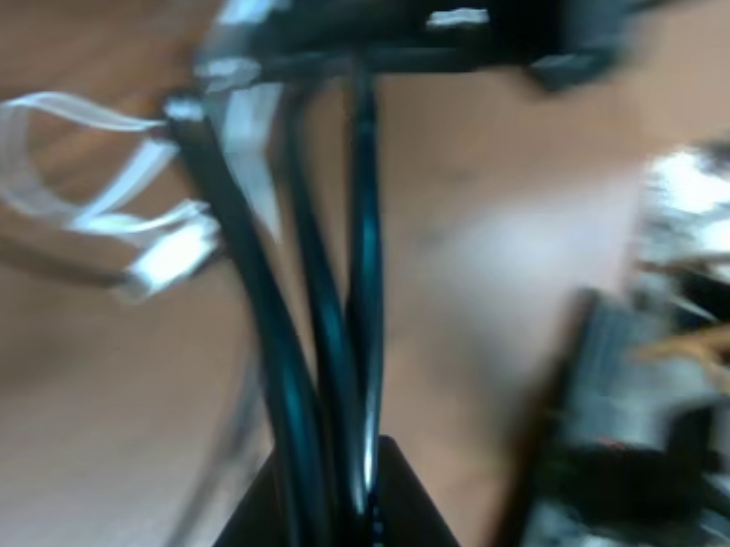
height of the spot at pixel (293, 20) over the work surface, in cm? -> 20.7 cm
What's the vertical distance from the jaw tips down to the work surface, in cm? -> 24.9 cm
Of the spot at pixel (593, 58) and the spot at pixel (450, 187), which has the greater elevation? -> The spot at pixel (593, 58)
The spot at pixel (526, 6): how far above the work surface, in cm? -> 25.3 cm
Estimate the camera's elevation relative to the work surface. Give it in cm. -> 33.0 cm
